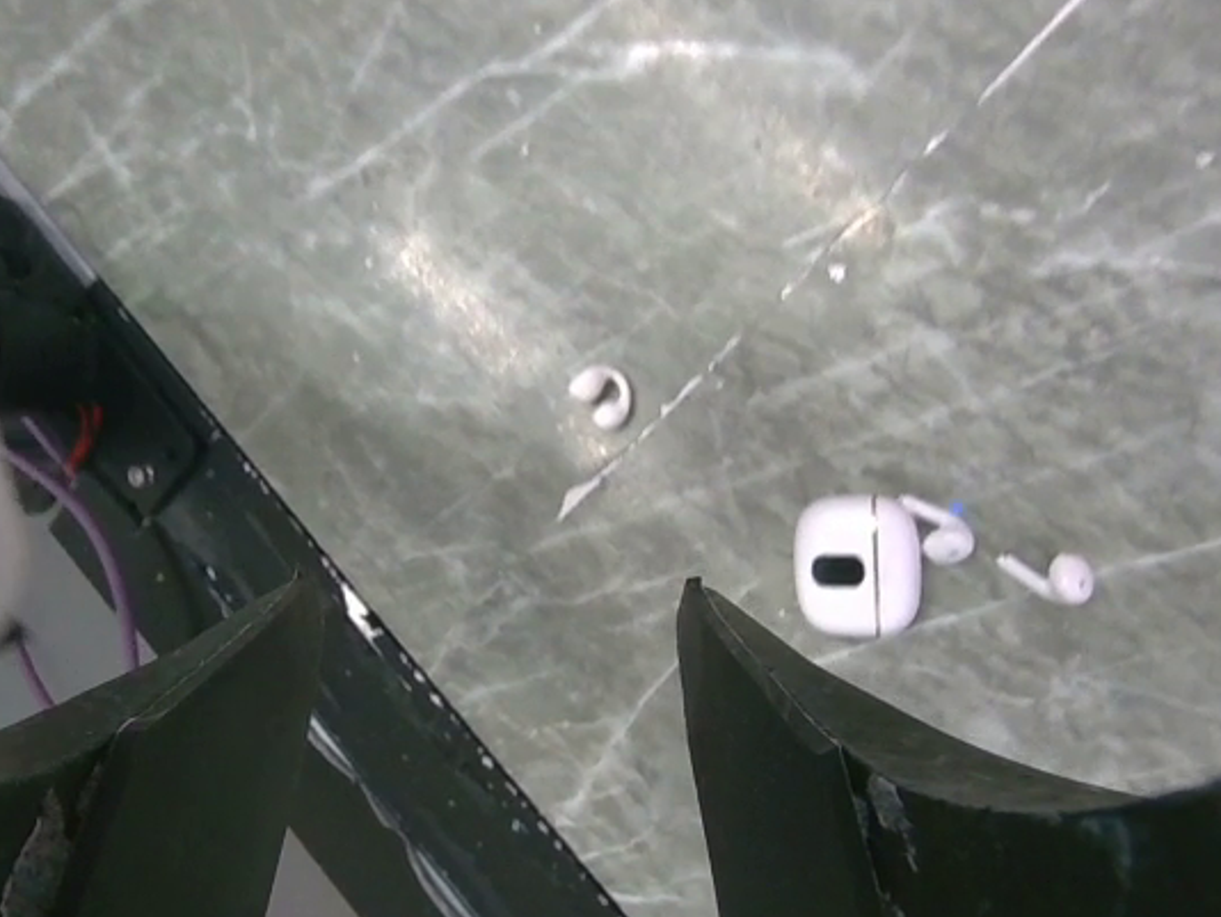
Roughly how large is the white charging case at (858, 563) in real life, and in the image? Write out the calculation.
Real size: about 5.3 cm
Opposite edges: (858, 495), (858, 636)
Apparent size = 636 - 495 = 141 px
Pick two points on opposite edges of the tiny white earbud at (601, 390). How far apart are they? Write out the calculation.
Real size: about 2.6 cm
Opposite edges: (585, 371), (625, 419)
Apparent size = sqrt((625 - 585)^2 + (419 - 371)^2) = 62 px
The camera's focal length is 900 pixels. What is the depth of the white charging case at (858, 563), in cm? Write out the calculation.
Depth = focal length * real size / apparent size = 900 * 5.3 / 141 = 33.8 cm
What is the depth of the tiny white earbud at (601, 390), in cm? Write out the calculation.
Depth = focal length * real size / apparent size = 900 * 2.6 / 62 = 37.7 cm
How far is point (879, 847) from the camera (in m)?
0.064
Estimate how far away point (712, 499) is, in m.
0.373
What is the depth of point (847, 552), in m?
0.333
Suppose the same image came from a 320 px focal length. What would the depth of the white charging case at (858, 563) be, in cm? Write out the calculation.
Depth = focal length * real size / apparent size = 320 * 5.3 / 141 = 12.0 cm
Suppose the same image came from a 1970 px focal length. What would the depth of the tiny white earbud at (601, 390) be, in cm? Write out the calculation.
Depth = focal length * real size / apparent size = 1970 * 2.6 / 62 = 82.6 cm
